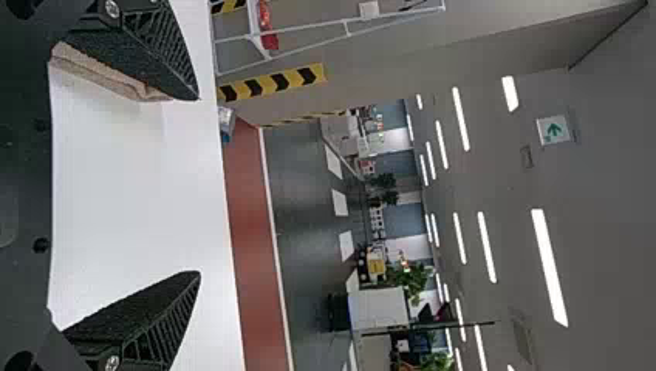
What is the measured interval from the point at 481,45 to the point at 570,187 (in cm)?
175.0

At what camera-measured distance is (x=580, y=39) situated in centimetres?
226.2

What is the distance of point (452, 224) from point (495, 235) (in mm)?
3599

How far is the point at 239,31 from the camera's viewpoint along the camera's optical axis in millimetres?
2359

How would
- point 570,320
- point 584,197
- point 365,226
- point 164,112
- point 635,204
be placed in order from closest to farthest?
1. point 164,112
2. point 635,204
3. point 584,197
4. point 570,320
5. point 365,226

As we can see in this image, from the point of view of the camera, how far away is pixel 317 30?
2.23m

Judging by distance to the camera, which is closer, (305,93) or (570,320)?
(305,93)

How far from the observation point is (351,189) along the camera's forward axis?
10435 mm

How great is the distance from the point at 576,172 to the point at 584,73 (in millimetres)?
846

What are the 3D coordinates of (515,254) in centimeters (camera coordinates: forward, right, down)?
(475.3, 260.4, 100.1)

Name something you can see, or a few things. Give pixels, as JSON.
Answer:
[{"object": "towel", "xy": [104, 73]}]

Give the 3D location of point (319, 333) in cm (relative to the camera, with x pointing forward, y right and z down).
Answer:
(415.5, -16.8, 185.1)

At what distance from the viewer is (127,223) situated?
0.36 m

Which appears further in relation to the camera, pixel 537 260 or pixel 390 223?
pixel 390 223

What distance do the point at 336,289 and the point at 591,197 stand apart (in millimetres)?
3884

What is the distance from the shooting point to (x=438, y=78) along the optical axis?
8.438ft

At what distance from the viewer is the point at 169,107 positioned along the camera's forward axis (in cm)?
47.2

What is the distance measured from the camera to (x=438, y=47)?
6.907 feet
